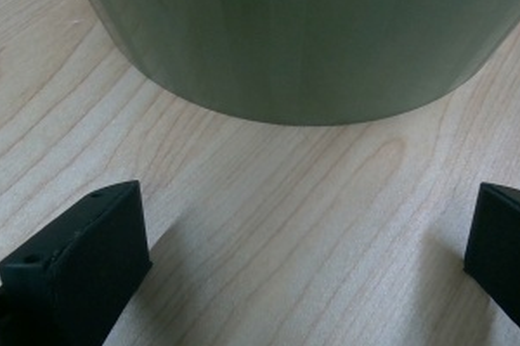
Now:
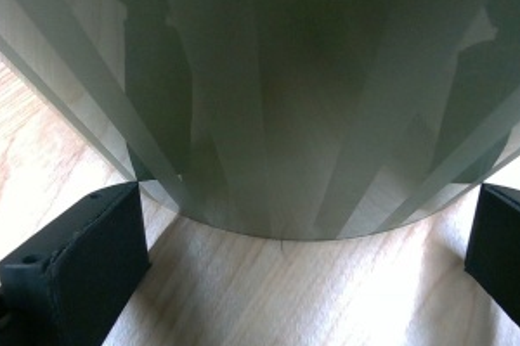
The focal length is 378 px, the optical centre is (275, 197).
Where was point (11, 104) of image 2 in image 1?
out of view
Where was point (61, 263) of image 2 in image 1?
on the gripper
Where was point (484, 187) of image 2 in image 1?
on the gripper
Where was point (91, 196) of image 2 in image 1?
on the gripper
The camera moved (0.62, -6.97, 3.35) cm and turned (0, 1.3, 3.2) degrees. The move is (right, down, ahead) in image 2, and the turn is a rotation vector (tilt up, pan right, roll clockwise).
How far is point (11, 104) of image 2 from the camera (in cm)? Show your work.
Match in image 1: out of view, so can't triangulate
Depth ≈ 12.2 cm
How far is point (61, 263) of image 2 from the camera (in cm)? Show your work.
Match in image 1: it moves with the camera, so can't triangulate
Depth ≈ 6.0 cm
